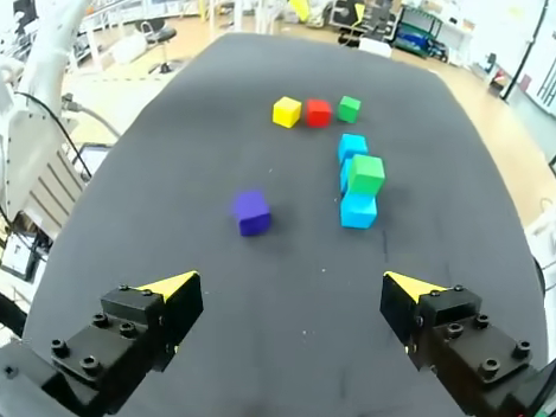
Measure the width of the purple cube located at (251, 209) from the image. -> 1.2 inches.
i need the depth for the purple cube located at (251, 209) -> 9.1 inches.
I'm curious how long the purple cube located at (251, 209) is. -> 1.7 inches.
